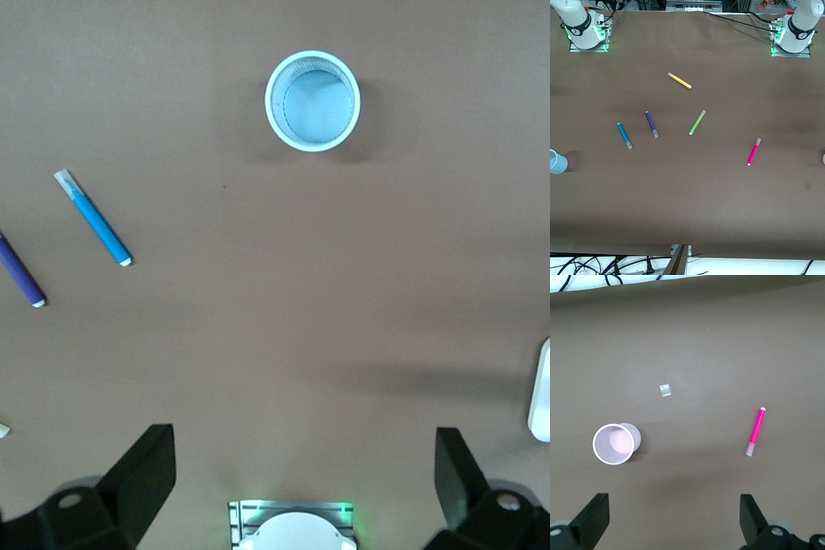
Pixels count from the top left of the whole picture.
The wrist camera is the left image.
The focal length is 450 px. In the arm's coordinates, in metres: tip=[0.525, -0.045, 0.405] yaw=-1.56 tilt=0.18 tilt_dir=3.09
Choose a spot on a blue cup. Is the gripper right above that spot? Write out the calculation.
Blue cup: pixel (311, 101)
Where the gripper would land: (330, 230)
Error right in the image: about -0.019 m
Error up in the image: about 0.151 m
Image right, in the arm's axes = (cos(yaw), sin(yaw)) = (cos(-1.56), sin(-1.56)) = (0.011, -1.000)
Image up, in the arm's axes = (-sin(yaw), cos(yaw)) = (1.000, 0.011)
Move = error right * image right + error up * image up = -0.019 * (0.011, -1.000) + 0.151 * (1.000, 0.011) = (0.151, 0.021) m
New position = tip + move = (0.525, -0.045) + (0.151, 0.021) = (0.676, -0.024) m
Distance to move = sqrt(0.151^2 + 0.021^2) = 0.152 m
Lined up (within 0.02 m)? 0.152 >= 0.02, so no
